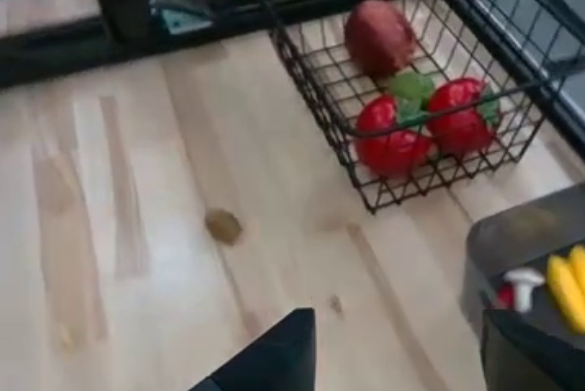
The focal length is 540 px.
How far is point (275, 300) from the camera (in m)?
0.43
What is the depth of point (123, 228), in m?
0.46
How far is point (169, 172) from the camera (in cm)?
49.9
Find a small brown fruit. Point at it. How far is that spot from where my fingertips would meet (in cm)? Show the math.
Where the fingertips would meet: pixel (414, 338), depth ≈ 10.9 cm
Small brown fruit: pixel (381, 40), depth ≈ 52.5 cm
Ahead = object depth - fingertip depth = 52.5 - 10.9 = 41.6 cm
Right of the fingertips ≈ 0.8 cm
Down from the fingertips ≈ -22.2 cm
Straight-line distance = √(ahead² + right² + down²) = √(41.6² + 0.8² + (-22.2)²) = 47.2 cm
